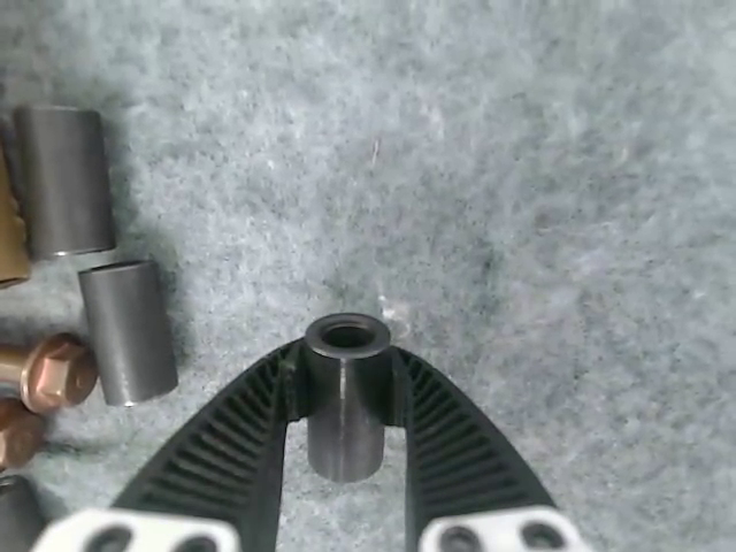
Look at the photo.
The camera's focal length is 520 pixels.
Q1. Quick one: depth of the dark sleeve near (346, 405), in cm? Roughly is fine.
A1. 11 cm

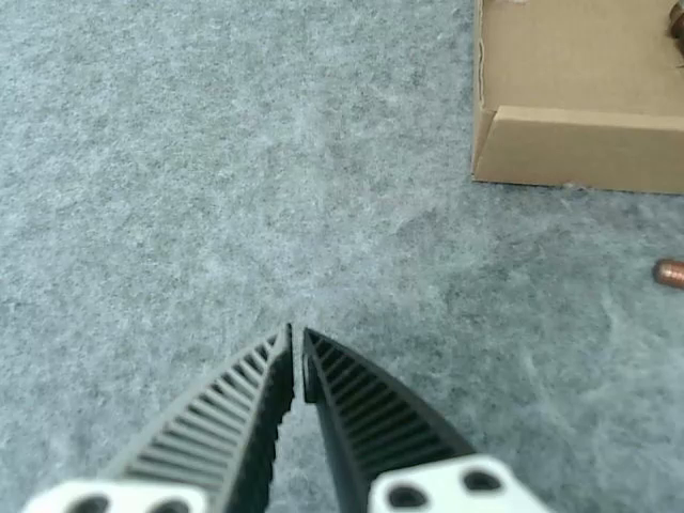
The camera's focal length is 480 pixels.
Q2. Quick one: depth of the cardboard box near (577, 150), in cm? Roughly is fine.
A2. 17 cm

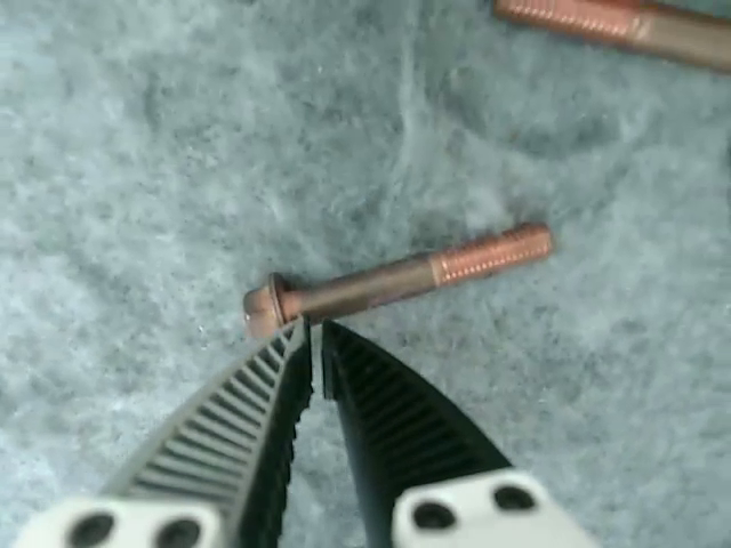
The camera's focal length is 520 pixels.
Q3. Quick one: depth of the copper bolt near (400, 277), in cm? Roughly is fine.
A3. 13 cm

